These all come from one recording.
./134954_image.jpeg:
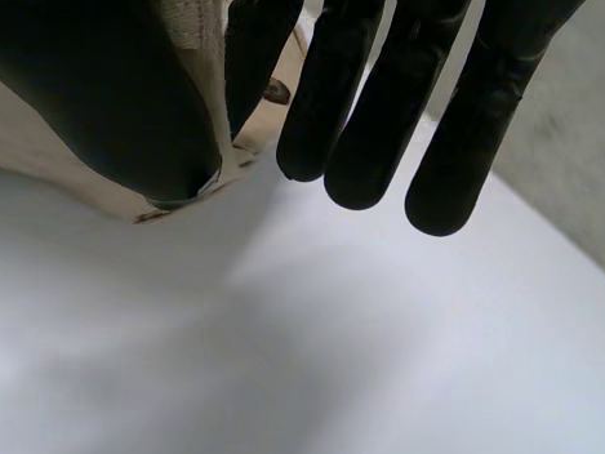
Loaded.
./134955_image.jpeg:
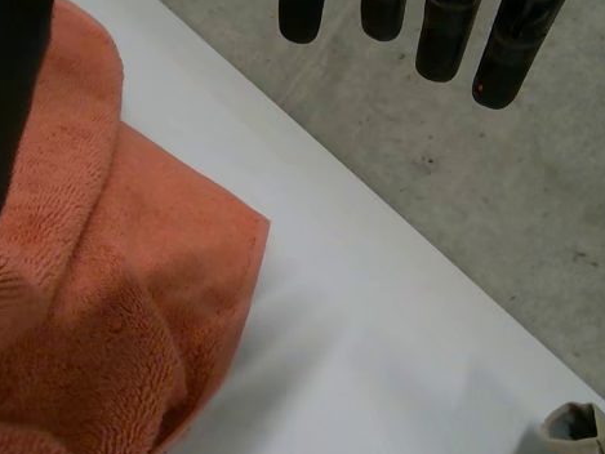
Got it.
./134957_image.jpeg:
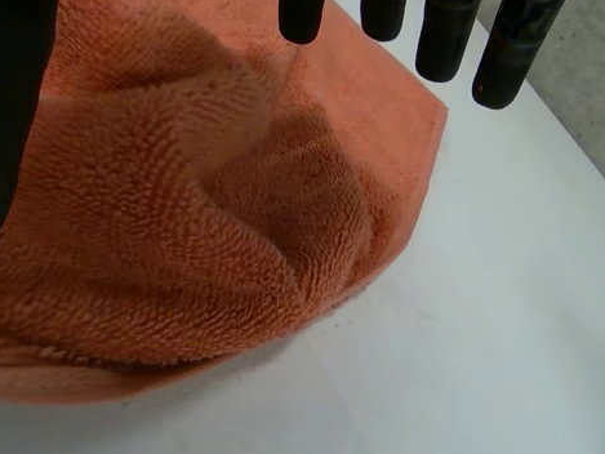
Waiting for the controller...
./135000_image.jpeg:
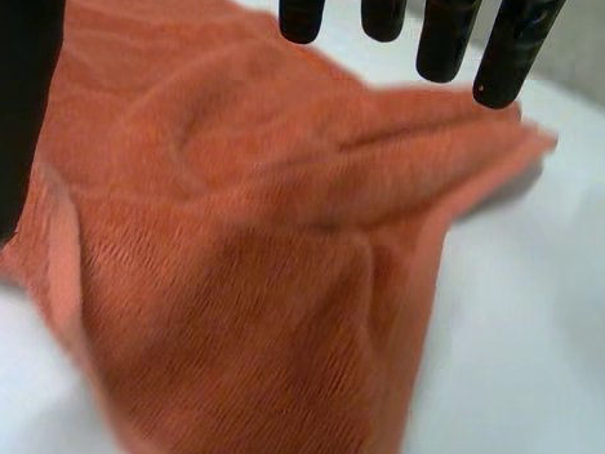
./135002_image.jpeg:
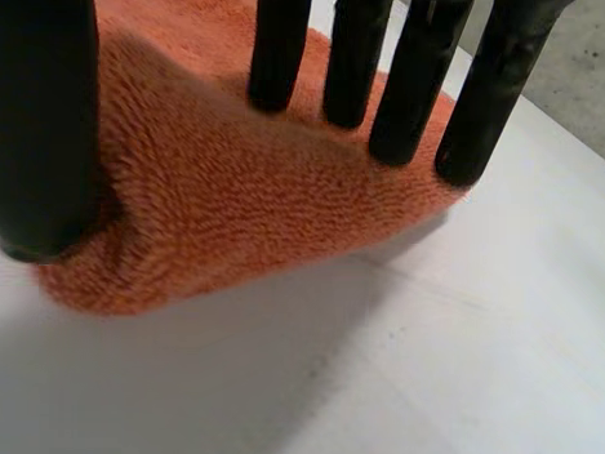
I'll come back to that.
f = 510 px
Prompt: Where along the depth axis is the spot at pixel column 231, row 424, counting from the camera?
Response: approximately 11.9 centimetres

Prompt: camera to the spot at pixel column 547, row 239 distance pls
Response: approximately 30.3 centimetres

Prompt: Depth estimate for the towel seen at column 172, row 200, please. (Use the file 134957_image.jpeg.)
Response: approximately 14.2 centimetres

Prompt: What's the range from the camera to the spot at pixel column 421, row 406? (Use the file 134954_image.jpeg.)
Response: approximately 23.9 centimetres

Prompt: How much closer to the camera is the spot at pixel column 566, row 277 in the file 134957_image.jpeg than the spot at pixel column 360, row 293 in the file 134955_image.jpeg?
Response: 5.6 centimetres

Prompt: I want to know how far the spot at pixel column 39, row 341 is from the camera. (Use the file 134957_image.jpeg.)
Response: approximately 11.9 centimetres

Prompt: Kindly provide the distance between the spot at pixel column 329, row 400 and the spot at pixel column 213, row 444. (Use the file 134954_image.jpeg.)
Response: approximately 5.7 centimetres

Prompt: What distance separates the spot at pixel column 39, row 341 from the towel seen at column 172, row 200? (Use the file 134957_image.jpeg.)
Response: approximately 5.0 centimetres

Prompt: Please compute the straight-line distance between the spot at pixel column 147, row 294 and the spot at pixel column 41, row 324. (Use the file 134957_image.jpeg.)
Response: approximately 2.8 centimetres

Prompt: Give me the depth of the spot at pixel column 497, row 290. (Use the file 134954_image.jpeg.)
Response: approximately 36.1 centimetres

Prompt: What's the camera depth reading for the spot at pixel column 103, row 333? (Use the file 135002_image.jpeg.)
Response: approximately 11.8 centimetres

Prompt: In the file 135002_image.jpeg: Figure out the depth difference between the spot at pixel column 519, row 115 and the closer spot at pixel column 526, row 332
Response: approximately 29.8 centimetres

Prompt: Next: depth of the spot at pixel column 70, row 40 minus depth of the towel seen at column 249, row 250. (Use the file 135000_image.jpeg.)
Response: approximately 9.8 centimetres

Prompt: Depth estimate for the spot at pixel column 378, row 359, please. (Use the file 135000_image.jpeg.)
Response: approximately 22.0 centimetres

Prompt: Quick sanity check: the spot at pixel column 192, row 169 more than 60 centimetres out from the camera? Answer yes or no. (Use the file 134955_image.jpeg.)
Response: no

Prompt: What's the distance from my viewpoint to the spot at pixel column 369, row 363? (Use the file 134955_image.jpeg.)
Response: approximately 32.7 centimetres

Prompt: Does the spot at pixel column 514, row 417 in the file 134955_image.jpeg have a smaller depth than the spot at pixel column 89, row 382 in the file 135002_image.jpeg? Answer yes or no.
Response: no

